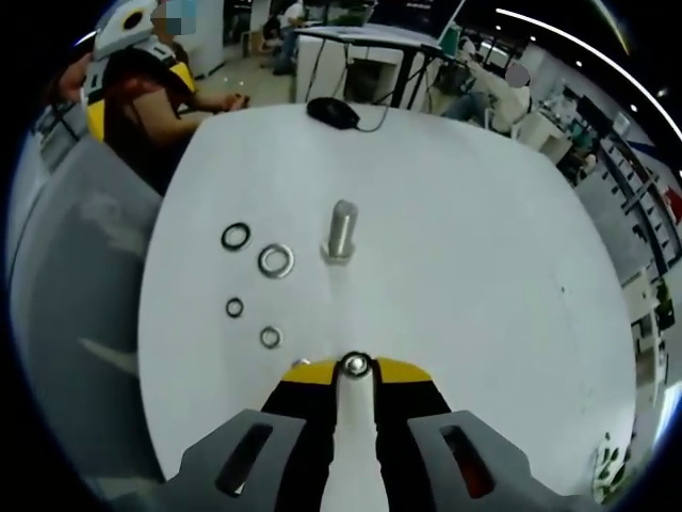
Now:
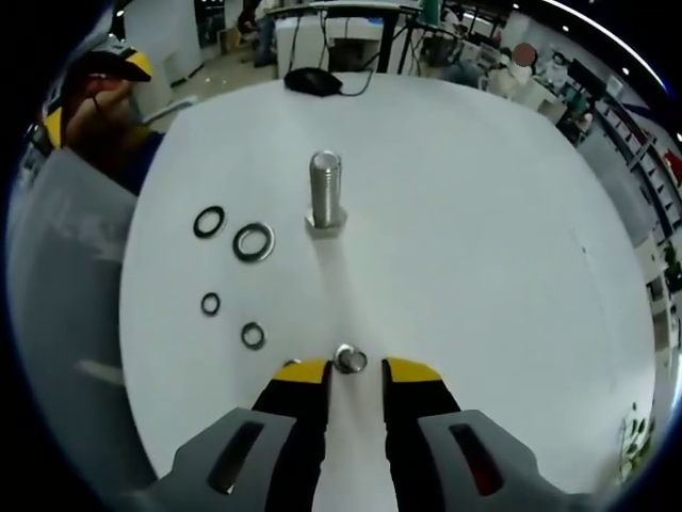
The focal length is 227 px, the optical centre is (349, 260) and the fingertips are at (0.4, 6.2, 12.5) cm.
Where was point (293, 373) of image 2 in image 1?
[301, 374]
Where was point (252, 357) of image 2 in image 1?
[267, 355]
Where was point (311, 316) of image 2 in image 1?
[320, 326]
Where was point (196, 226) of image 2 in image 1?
[223, 238]
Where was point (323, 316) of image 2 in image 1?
[330, 327]
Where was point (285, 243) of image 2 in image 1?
[303, 265]
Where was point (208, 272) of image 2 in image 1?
[232, 280]
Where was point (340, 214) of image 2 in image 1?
[350, 248]
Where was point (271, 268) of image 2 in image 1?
[290, 284]
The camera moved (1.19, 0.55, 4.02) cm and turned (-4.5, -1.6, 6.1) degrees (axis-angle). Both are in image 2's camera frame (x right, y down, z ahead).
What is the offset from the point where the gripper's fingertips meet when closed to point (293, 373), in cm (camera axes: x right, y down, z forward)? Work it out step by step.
Same point in image 1: (301, 374)
Lens distortion: too large to triangulate
Depth ~ 8.6 cm
Right of the camera ~ -2.4 cm
Down from the camera ~ 4.8 cm
Offset = (right, down, depth) - fingertips = (-2.4, 4.8, 8.6) - (0.4, 6.2, 12.5) = (-2.8, -1.4, -3.9) cm
Would closing now pinch that exact spot? maybe
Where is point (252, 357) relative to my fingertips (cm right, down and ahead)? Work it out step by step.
Same point in image 1: (267, 355)
Lens distortion: too large to triangulate
Depth ~ 13.5 cm
Right of the camera ~ -6.7 cm
Down from the camera ~ 6.7 cm
Offset = (right, down, depth) - fingertips = (-6.7, 6.7, 13.5) - (0.4, 6.2, 12.5) = (-7.1, 0.5, 1.0) cm
Would closing now pinch that exact spot? no
